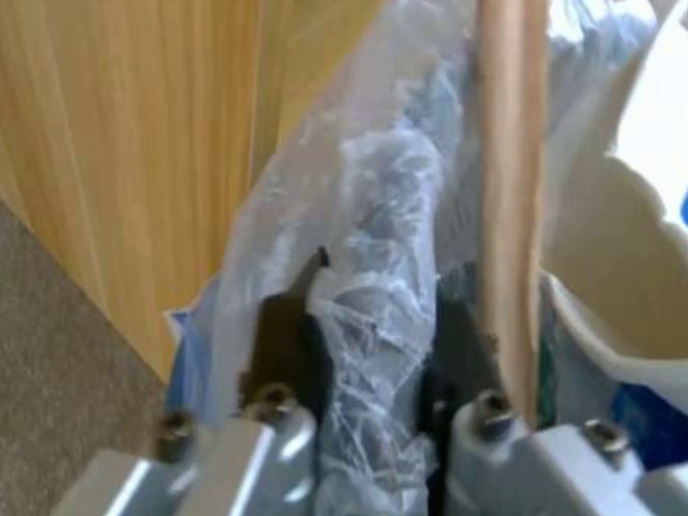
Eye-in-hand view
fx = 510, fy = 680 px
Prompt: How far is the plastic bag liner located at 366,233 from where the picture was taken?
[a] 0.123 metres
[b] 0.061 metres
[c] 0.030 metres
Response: a

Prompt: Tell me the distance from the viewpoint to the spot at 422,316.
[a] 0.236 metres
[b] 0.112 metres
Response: b

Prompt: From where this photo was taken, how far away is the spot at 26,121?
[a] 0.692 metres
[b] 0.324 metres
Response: b

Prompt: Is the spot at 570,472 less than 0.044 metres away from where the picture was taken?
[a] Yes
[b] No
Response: b

